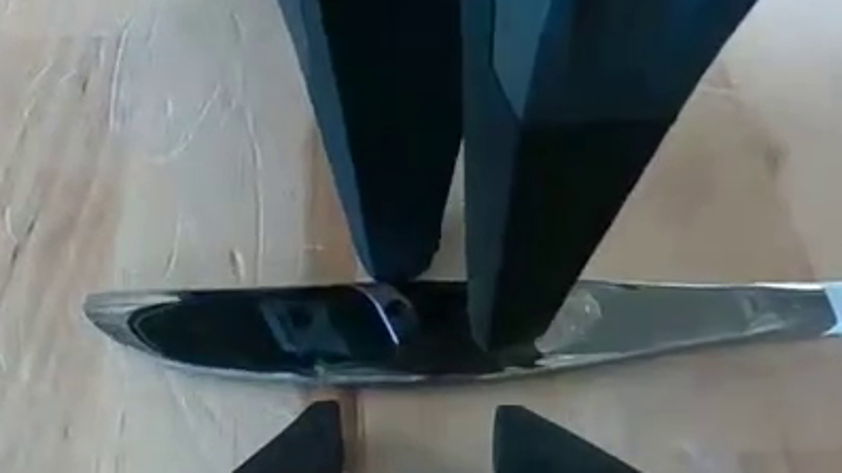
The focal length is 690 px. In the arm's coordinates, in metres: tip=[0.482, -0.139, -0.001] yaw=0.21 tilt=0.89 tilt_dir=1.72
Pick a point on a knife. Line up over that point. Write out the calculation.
Knife: at (435, 334)
Going straight down, the gripper lands at: (415, 442)
Gap right in the image ≈ 0.004 m
Gap up in the image ≈ 0.019 m
Image right, in the arm's axes = (cos(yaw), sin(yaw)) = (cos(0.21), sin(0.21)) = (0.978, 0.208)
Image up, in the arm's axes = (-sin(yaw), cos(yaw)) = (-0.208, 0.978)
Move = gap right × image right + gap up × image up = 0.004 × (0.978, 0.208) + 0.019 × (-0.208, 0.978) = (0.000, 0.019) m
Target = tip + move = (0.482, -0.139) + (0.000, 0.019) = (0.482, -0.120) m
Distance to move = √(0.000² + 0.019²) = 0.019 m
Lined up to begin with (within 0.02 m)? 0.019 < 0.02, so yes
